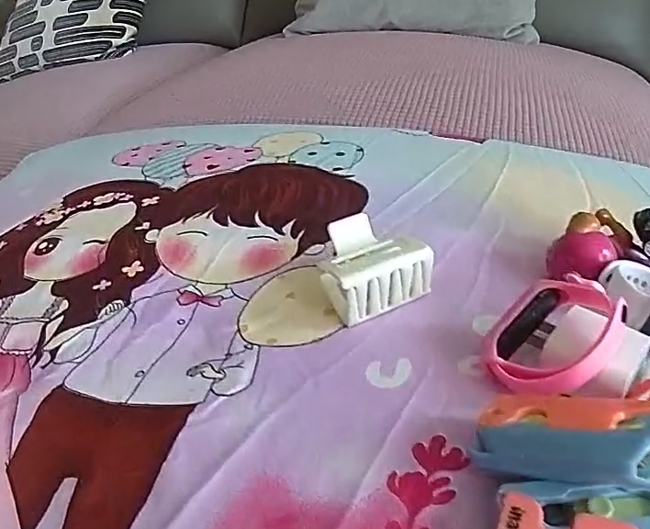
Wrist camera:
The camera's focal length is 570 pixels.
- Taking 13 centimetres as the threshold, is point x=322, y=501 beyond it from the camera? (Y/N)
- Y
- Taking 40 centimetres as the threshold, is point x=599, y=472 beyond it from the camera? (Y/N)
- N
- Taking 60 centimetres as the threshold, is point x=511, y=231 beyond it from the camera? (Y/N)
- N
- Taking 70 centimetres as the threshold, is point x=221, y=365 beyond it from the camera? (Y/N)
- N
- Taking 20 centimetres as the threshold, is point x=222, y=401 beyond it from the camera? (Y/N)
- Y
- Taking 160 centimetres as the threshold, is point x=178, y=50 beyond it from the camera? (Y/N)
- N
